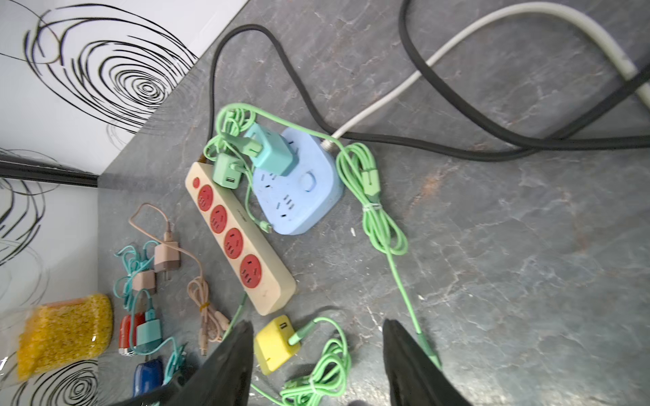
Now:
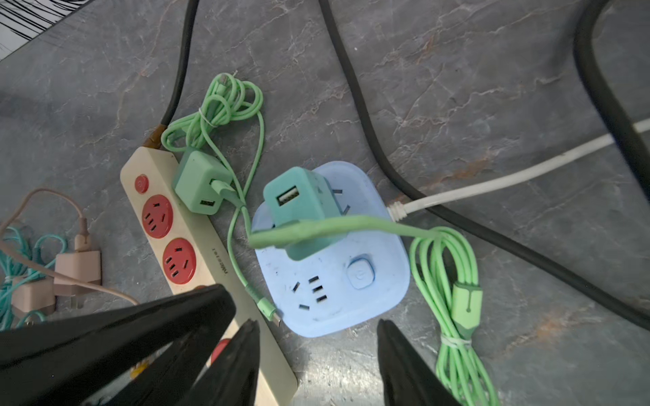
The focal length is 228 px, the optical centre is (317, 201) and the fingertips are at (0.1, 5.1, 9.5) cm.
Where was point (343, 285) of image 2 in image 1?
[300, 193]
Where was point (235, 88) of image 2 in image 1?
[238, 112]
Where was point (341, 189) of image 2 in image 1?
[292, 141]
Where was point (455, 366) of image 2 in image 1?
[371, 223]
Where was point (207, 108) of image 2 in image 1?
[226, 127]
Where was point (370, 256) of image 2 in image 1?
[311, 170]
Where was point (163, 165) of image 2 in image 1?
[207, 169]
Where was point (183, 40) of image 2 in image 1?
[210, 97]
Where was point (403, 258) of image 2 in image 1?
[328, 164]
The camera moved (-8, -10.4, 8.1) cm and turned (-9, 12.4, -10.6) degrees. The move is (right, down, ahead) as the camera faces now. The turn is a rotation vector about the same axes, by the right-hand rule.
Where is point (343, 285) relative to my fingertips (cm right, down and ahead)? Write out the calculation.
Match in image 1: (300, 193)
Lens distortion: small
Corrected for the turn = (300, 193) rotated by (9, -12.4, 10.6) degrees = (253, 148)
Disparity in y = 148 − 285 = -137 px
Pixels from centre = 148 − 201 = -53 px
Depth = (focal length × move down − pixels from centre × move ahead) ÷ disparity = (228 × (-10.4) − (-53) × 8.1) ÷ (-137) = (-2371.2 − (-429.3)) ÷ (-137) = -1941.9 ÷ (-137) = 14.2 cm
Right of the camera ≈ 1.6 cm
Down from the camera ≈ 4.9 cm
Offset = (right, down, depth) − fingertips = (1.6, 4.9, 14.2) − (0.1, 5.1, 9.5) = (1.5, -0.2, 4.7) cm
Would the fingertips close on that exact spot? no
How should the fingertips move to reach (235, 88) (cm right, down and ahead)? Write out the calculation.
Match in image 1: (238, 112)
Lens distortion: small
Corrected for the turn = (238, 112) rotated by (9, -12.4, 10.6) degrees = (193, 34)
Disparity in y = 34 − 88 = -54 px
Pixels from centre = 34 − 201 = -167 px
Depth = (focal length × move down − pixels from centre × move ahead) ÷ disparity = (228 × (-10.4) − (-167) × 8.1) ÷ (-54) = (-2371.2 − (-1352.7)) ÷ (-54) = -1018.5 ÷ (-54) = 18.9 cm
Right of the camera ≈ -6.8 cm
Down from the camera ≈ -8.8 cm
Offset = (right, down, depth) − fingertips = (-6.8, -8.8, 18.9) − (0.1, 5.1, 9.5) = (-6.9, -13.9, 9.4) cm
Would the fingertips close on that exact spot? no
